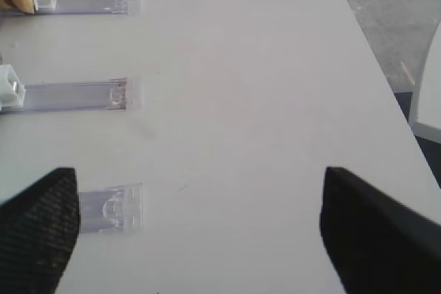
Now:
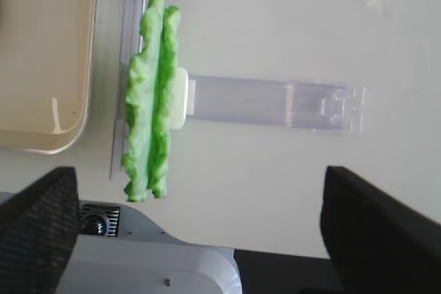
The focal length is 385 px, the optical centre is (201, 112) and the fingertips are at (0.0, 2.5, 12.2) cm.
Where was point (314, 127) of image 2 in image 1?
[100, 229]
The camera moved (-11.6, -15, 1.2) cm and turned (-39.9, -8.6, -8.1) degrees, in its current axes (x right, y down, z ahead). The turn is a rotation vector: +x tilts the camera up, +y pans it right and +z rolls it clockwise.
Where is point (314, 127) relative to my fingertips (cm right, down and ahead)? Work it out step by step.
In image 1: (100, 229)
Lens distortion: small
Corrected for the turn = (100, 229) rotated by (39.9, 8.6, 8.1) degrees = (163, -63)
Disparity in y = -63 - 127 = -190 px
Pixels from centre = -63 - 112 = -175 px
Depth = (focal length · move down - pixels from centre · move ahead) / disparity = (385 · (-15) - (-175) · 1.2) / (-190) = (-5775 - (-210)) / (-190) = -5565 / (-190) = 29.3 cm
Right of the camera = (x - centre x) · depth / focal length = (314 - 201) · 29.3 / 385 = 8.6 cm
Down from the camera = (y - centre y) · depth / focal length = (127 - 112) · 29.3 / 385 = 1.1 cm
From the fingertips = (right, down, depth) - fingertips = (8.6, 1.1, 29.3) - (0.0, 2.5, 12.2) = (8.6, -1.4, 17.1) cm
Between the fingers? no
